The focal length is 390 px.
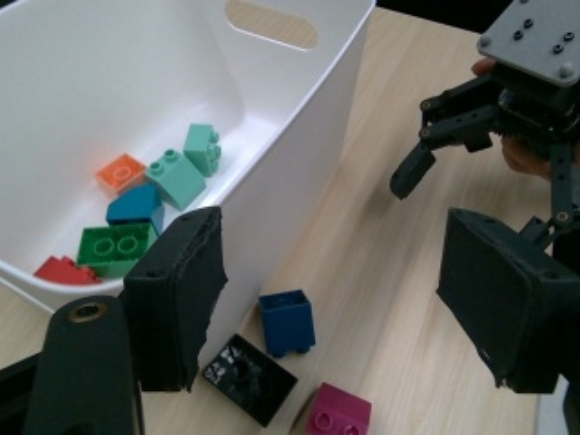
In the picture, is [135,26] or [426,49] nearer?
[135,26]

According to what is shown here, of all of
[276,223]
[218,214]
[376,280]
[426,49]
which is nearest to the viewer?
[218,214]

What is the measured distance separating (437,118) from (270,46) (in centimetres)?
14.7

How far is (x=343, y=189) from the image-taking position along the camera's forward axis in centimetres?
34.5

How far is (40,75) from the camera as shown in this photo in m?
0.252

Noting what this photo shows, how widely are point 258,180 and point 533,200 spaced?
0.940ft

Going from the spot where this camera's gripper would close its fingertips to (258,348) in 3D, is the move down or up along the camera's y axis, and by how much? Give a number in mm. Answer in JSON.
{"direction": "down", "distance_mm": 72}

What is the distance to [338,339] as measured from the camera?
26.8cm

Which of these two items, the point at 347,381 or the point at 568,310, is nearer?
the point at 568,310

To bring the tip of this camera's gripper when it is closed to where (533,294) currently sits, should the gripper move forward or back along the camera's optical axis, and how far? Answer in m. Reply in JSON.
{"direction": "back", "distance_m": 0.046}

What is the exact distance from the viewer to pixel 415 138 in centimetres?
38.5

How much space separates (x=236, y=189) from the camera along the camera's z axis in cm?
15.3

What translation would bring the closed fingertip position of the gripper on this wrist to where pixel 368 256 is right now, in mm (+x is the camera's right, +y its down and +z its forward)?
(49, 23, 193)

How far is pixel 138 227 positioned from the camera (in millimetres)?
281

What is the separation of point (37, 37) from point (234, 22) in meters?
0.308

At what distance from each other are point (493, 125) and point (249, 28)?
1.167 feet

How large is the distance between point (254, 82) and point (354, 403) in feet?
0.902

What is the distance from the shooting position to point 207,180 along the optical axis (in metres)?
0.339

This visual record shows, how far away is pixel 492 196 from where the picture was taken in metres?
0.344

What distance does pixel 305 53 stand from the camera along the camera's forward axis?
1.029ft

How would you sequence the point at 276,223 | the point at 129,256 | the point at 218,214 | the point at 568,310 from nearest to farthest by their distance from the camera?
the point at 568,310, the point at 218,214, the point at 276,223, the point at 129,256

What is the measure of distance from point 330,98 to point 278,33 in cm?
32.0

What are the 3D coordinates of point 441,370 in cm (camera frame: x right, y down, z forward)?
(10.0, 10.1, 25.6)

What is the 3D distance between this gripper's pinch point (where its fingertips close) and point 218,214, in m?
0.035

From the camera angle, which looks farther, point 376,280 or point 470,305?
point 376,280

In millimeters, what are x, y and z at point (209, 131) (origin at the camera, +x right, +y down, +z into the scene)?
(-66, -71, 324)

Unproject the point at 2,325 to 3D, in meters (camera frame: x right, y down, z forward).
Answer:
(-0.194, 0.073, 0.269)
